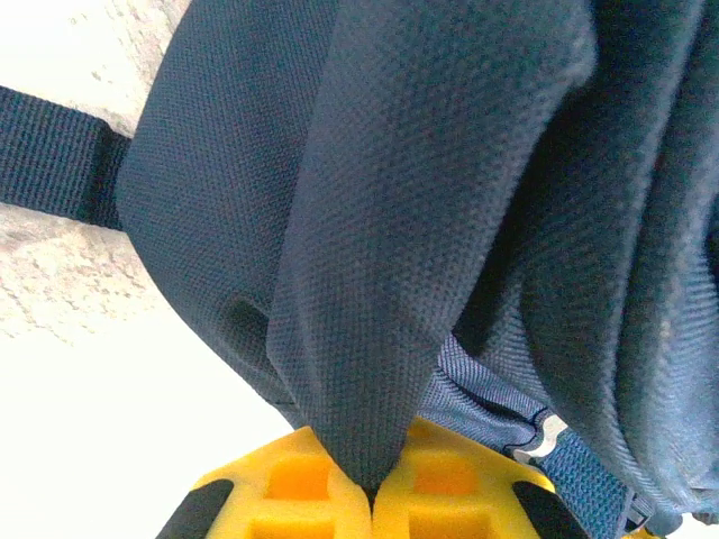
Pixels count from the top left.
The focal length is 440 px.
Work out how far the spot at (78,506) is from the camera's viewpoint. Report lengths in inches. Answer: 4.5 inches
What's the depth of the spot at (96,209) in this frame (inches)? Answer: 4.1 inches
what depth is the spot at (54,25) at
Report lengths in inches. Answer: 3.9 inches
Tell me the distance from the viewpoint to the spot at (20,314). Report lengths in inches. Answer: 4.0 inches
Tell me the distance from the viewpoint to the spot at (163,19). Report lengths in inches. Answer: 4.5 inches
Under 3 inches from the camera, the spot at (24,403)? Answer yes or no. Answer: no
Estimate how far from the lens the spot at (42,421) is. Report lengths in inches. Answer: 4.2 inches
